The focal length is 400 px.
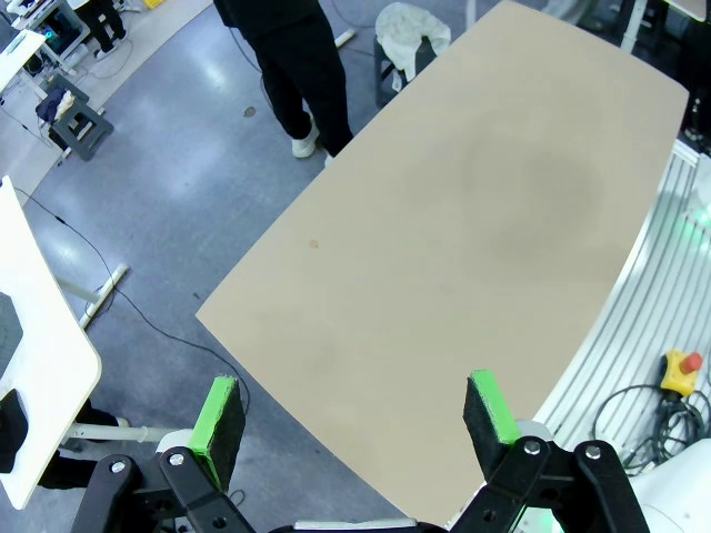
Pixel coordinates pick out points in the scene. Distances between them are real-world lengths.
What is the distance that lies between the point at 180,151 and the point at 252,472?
5.987 ft

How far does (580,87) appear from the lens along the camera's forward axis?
778 mm

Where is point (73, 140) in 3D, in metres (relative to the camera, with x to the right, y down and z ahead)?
(-1.977, -0.941, 2.246)

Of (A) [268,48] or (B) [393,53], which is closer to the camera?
(A) [268,48]

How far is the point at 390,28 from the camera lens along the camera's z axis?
1.550 meters

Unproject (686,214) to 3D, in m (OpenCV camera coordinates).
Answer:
(0.826, -0.147, 0.750)

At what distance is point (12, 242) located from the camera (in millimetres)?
1007

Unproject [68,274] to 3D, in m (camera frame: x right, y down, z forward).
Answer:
(-1.793, 0.007, 2.085)

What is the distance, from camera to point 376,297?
700mm

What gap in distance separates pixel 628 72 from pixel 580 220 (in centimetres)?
51.1

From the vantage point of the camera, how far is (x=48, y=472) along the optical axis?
1.106 m

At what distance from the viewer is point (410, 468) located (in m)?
0.586

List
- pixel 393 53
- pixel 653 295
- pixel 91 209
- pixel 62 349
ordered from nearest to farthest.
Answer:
pixel 653 295 < pixel 62 349 < pixel 393 53 < pixel 91 209

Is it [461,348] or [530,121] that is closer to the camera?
[461,348]

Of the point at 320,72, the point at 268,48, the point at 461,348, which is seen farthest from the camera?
the point at 320,72

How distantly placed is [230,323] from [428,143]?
53.3 centimetres

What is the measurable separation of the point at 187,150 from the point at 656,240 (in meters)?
2.322

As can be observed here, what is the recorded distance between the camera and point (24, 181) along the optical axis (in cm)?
257.5

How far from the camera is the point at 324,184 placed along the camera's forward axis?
805 millimetres

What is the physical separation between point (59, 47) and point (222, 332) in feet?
14.101

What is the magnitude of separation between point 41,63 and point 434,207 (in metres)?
4.136

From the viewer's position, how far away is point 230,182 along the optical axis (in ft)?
6.615
